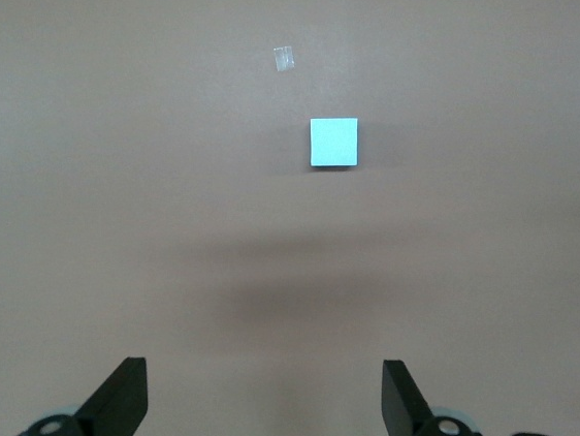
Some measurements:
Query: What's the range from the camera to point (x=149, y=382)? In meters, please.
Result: That's 0.645m.
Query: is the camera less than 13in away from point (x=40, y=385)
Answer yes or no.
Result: no
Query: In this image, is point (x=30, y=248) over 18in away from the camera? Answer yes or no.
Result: yes
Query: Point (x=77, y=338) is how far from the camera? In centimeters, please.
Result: It's roughly 63.3cm from the lens.
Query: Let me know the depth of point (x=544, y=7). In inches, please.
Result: Roughly 20.4in from the viewpoint.
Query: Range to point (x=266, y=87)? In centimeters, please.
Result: The depth is 54.9cm.
